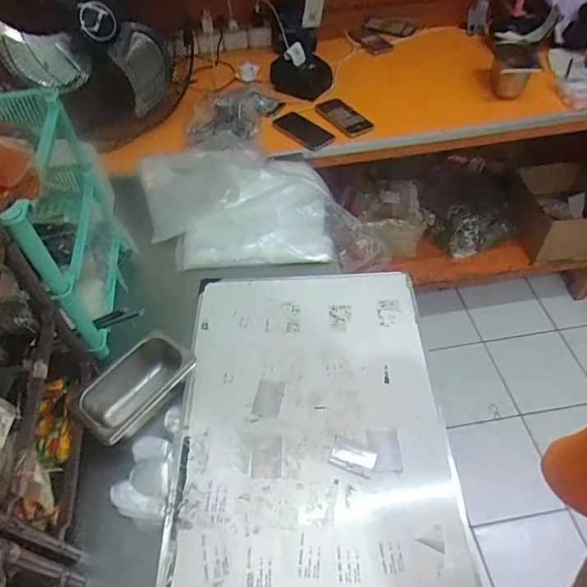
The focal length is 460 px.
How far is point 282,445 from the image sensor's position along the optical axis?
0.656 metres

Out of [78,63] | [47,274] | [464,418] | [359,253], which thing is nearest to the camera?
[47,274]

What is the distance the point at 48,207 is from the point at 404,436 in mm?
718

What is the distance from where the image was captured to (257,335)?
78.0 centimetres

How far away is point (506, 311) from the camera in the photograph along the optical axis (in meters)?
1.759

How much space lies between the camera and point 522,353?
170.1cm

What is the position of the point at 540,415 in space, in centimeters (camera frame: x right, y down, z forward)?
(82.9, 41.0, 153.6)

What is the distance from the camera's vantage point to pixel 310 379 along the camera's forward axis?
2.349 ft

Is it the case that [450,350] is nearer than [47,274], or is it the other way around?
[47,274]

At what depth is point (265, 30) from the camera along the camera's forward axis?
1.466 meters

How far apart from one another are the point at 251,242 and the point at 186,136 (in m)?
0.456

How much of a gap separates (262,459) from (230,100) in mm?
976

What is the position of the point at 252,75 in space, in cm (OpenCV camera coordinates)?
(-12.3, -66.1, 138.7)

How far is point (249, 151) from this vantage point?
1050 mm

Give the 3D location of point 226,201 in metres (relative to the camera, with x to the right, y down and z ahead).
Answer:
(-0.140, -0.193, 0.954)

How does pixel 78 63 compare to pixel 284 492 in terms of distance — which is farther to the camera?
pixel 78 63

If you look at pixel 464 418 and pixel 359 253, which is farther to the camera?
pixel 464 418

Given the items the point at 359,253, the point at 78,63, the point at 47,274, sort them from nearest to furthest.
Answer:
the point at 47,274, the point at 359,253, the point at 78,63

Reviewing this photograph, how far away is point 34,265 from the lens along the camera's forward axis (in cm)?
58.0

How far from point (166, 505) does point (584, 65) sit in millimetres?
1407

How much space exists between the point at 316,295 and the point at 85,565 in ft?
1.730

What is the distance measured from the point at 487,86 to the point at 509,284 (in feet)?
2.331

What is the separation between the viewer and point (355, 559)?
1.864 ft
